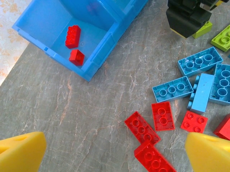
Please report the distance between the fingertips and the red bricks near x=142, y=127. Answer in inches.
The fingertips are 6.8in from the red bricks near x=142, y=127.
